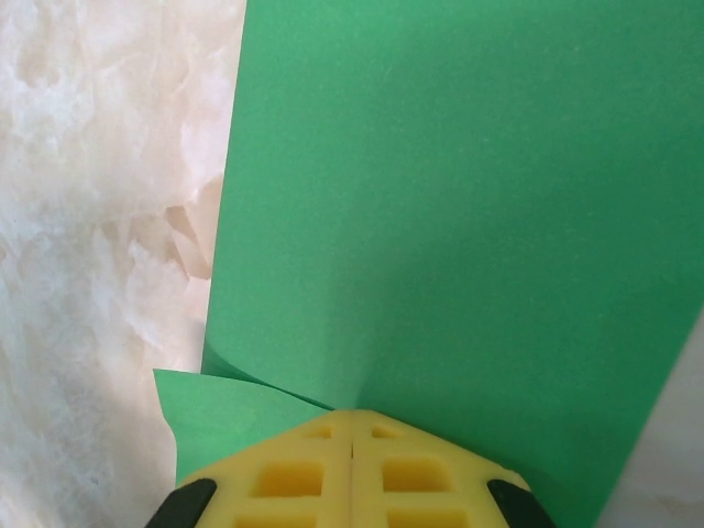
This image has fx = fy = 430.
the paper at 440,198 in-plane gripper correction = right by 0.6 in; up by 2.0 in
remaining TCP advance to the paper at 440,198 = 0.3 in
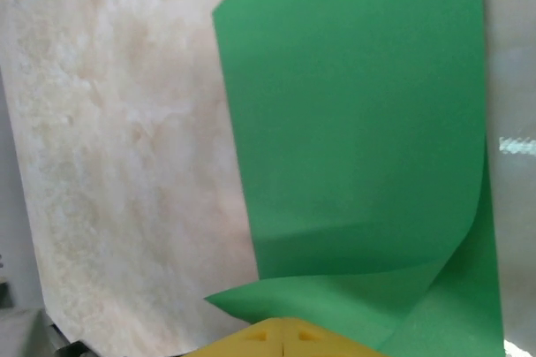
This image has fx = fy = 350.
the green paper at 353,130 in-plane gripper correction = right by 0.9 in; up by 1.8 in
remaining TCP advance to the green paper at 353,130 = 1.7 in
